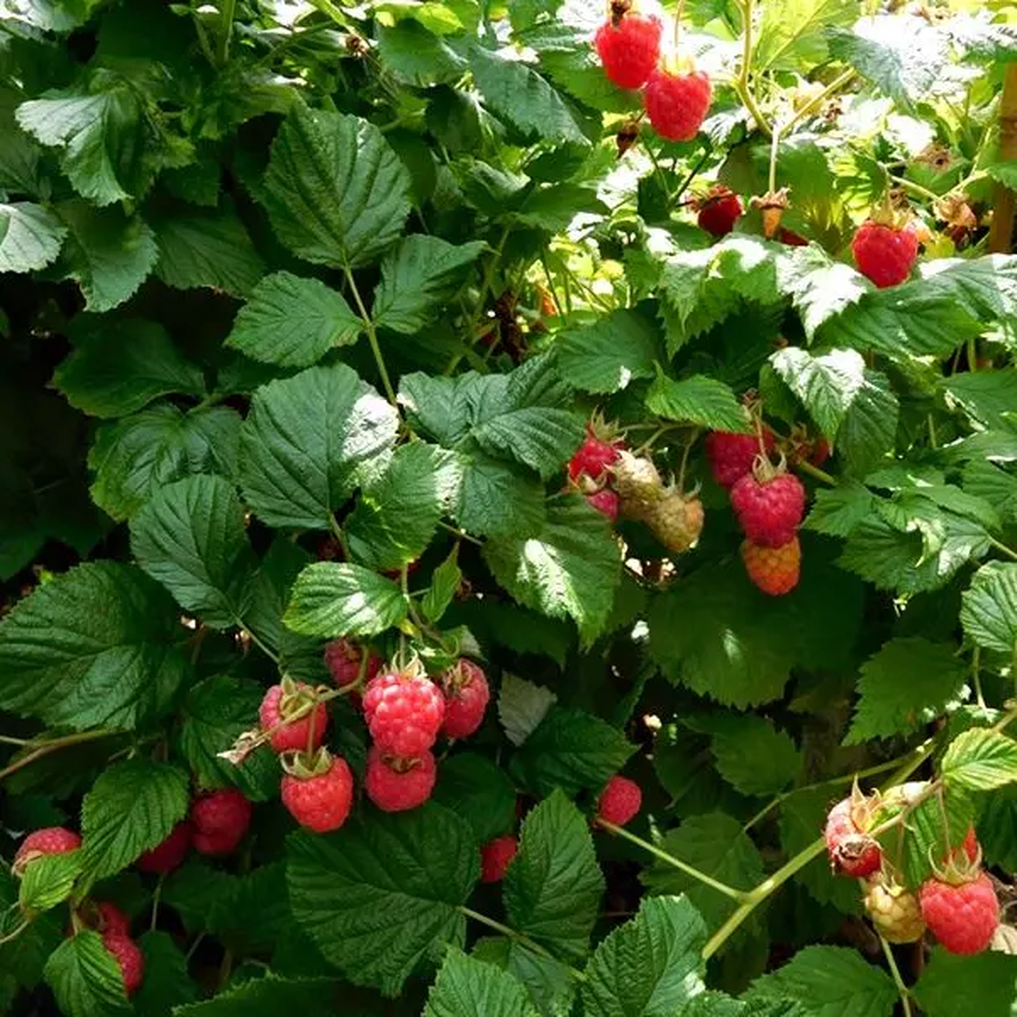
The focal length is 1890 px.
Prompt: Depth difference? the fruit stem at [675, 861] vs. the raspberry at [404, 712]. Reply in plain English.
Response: It's 7.4cm farther away.

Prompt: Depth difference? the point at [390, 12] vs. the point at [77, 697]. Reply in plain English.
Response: It's 7.6cm farther away.

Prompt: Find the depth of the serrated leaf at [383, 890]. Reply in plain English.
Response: The depth is 49.7cm.

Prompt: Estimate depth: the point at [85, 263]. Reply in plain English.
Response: I'd say 52.0cm.

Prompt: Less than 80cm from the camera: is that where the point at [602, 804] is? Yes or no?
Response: yes

